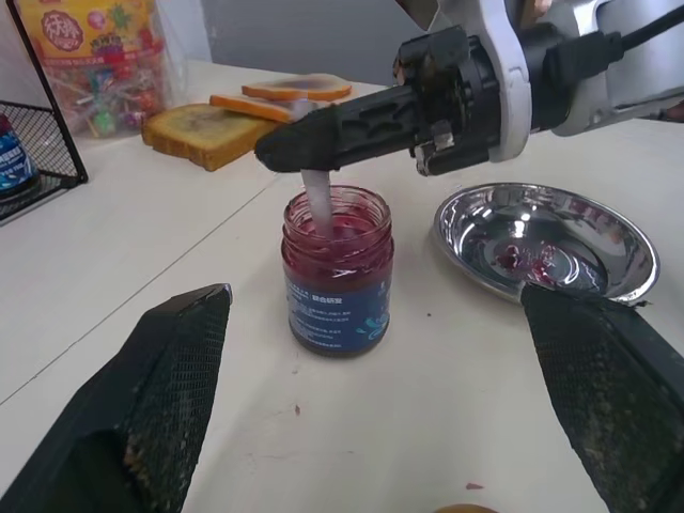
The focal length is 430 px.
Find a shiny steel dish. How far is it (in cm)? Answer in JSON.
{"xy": [556, 251], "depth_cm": 30.0}
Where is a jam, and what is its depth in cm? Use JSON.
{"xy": [337, 267], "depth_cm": 19.6}
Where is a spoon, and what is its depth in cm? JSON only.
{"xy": [317, 197], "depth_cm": 19.5}
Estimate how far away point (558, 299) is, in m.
0.084
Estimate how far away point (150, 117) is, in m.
0.510
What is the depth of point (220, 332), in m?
0.093
